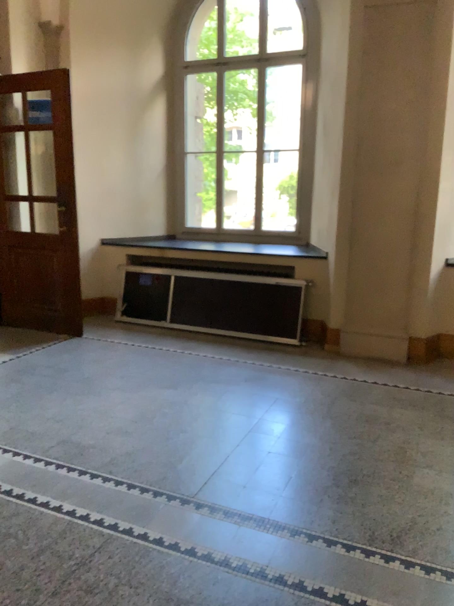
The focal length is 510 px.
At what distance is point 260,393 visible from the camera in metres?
3.87

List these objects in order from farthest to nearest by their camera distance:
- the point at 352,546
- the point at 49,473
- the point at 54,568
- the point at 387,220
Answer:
the point at 387,220 > the point at 49,473 > the point at 352,546 > the point at 54,568

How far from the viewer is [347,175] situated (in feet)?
15.2

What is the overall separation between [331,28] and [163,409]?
3686 millimetres

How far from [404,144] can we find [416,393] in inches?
82.8

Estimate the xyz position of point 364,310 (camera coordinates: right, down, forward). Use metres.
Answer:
(1.28, 0.13, 4.70)

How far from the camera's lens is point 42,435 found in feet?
10.3

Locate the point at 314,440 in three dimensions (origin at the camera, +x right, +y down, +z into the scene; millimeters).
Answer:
(548, 891, 3137)

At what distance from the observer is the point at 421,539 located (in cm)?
225

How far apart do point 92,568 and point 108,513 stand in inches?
14.0

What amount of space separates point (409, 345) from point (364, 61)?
2.54m

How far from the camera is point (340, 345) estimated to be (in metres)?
4.86

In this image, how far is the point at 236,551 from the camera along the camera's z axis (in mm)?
2162

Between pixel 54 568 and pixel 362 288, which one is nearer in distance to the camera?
pixel 54 568

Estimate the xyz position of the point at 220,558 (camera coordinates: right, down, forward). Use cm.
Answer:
(-3, 110, 212)

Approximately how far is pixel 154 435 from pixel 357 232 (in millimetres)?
2636

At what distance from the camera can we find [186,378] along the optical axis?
4.14 metres

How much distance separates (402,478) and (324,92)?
359 centimetres

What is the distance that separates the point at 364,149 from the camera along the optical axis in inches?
176

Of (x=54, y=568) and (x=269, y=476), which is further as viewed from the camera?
(x=269, y=476)

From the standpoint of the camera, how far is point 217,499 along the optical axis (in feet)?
8.30

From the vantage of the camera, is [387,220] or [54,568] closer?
[54,568]

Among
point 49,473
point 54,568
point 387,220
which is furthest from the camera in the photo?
point 387,220
